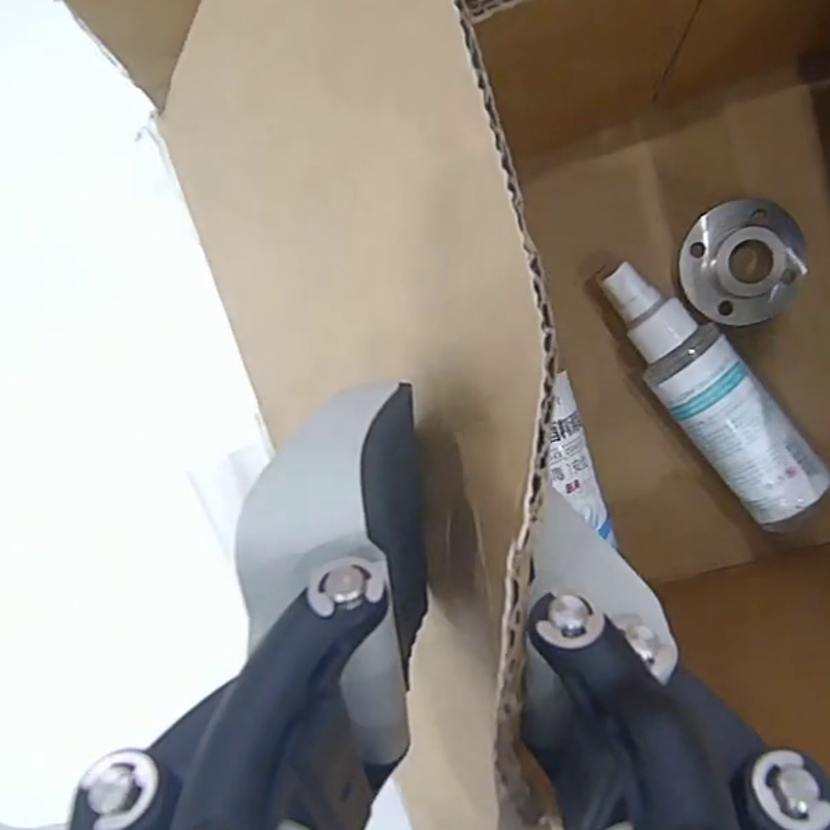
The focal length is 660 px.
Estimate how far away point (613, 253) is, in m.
0.295
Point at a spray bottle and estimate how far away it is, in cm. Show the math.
Position in the image: (701, 380)
Endpoints: (613, 267), (804, 512)
Size in the image = sqrt((804 - 613)^2 + (512 - 267)^2) = 311 px
Physical size ≈ 12.7 cm
Depth = focal length * physical size / size in the image = 660 * 12.7 / 311 = 27.0 cm
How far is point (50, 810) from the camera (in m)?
0.427
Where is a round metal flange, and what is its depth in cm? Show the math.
Position in the image: (743, 263)
Endpoints: (743, 198), (743, 325)
Size in the image = 325 - 198 = 127 px
Physical size ≈ 5.0 cm
Depth = focal length * physical size / size in the image = 660 * 5.0 / 127 = 26.0 cm
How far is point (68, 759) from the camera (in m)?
0.415
